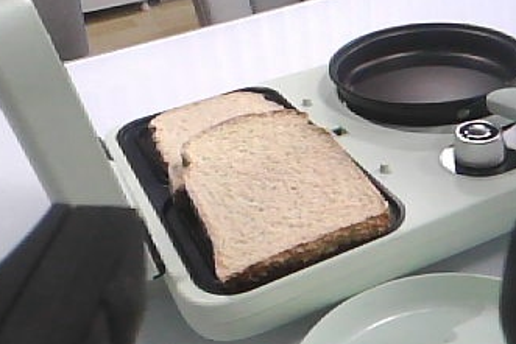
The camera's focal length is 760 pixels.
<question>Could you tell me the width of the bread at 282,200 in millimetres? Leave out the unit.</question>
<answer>103</answer>
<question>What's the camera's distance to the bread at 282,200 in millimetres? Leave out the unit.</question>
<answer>466</answer>
